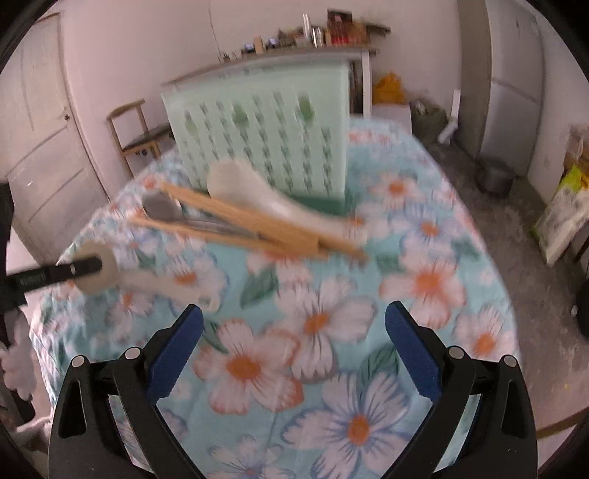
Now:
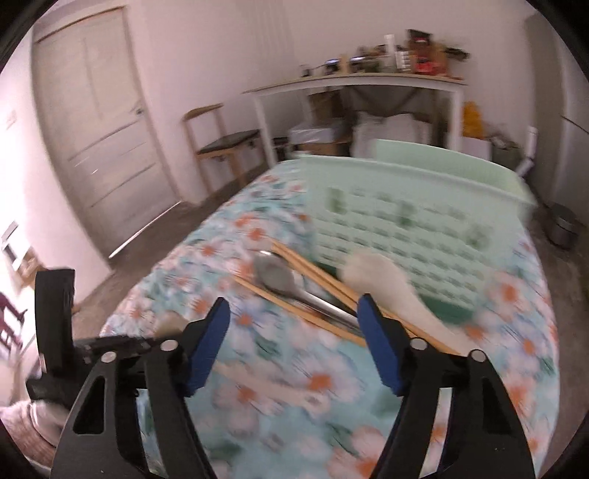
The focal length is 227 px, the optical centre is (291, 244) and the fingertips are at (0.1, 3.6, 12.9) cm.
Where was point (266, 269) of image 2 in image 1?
[154, 207]
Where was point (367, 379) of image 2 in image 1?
[230, 272]
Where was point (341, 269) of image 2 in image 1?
[208, 187]
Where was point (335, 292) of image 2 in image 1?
[203, 207]
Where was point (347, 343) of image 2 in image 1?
[213, 245]
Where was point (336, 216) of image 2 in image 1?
[194, 137]
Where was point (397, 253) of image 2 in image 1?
[247, 153]
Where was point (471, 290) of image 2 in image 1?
[326, 172]
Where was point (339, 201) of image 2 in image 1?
[193, 122]
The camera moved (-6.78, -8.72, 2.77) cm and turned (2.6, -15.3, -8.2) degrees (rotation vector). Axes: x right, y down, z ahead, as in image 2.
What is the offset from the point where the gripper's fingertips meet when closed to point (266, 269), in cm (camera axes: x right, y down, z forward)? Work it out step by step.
Match in image 1: (154, 207)
Lens distortion: too large to triangulate
Estimated depth ≈ 27.2 cm
Right of the camera = (x - centre x) · depth / focal length = (266 - 291) · 27.2 / 227 = -3.0 cm
Down from the camera = (y - centre y) · depth / focal length = (269 - 244) · 27.2 / 227 = 3.0 cm
Offset = (right, down, depth) - fingertips = (-3.0, 3.0, 27.2) - (0.1, 3.6, 12.9) = (-3.1, -0.6, 14.3) cm
Between the fingers? no
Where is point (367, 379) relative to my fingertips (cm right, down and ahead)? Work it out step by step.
Match in image 1: (230, 272)
Lens distortion: too large to triangulate
Estimated depth ≈ 15.9 cm
Right of the camera ≈ 6.4 cm
Down from the camera ≈ 11.4 cm
Offset = (right, down, depth) - fingertips = (6.4, 11.4, 15.9) - (0.1, 3.6, 12.9) = (6.3, 7.8, 3.0) cm
Between the fingers? no
